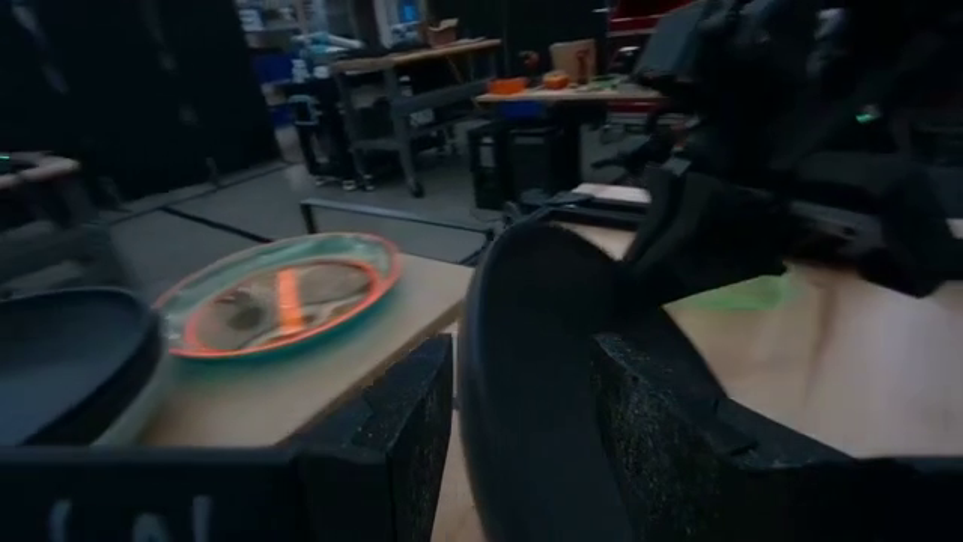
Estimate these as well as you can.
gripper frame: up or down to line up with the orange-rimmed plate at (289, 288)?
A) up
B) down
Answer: B) down
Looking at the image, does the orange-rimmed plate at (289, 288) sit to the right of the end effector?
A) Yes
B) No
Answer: B) No
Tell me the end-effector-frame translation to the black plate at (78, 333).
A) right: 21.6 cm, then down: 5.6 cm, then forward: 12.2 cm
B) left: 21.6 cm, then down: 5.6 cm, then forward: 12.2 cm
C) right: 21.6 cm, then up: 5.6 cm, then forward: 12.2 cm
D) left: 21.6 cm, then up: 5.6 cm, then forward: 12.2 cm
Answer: B) left: 21.6 cm, then down: 5.6 cm, then forward: 12.2 cm
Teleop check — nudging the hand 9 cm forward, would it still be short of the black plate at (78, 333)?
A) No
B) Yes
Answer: B) Yes
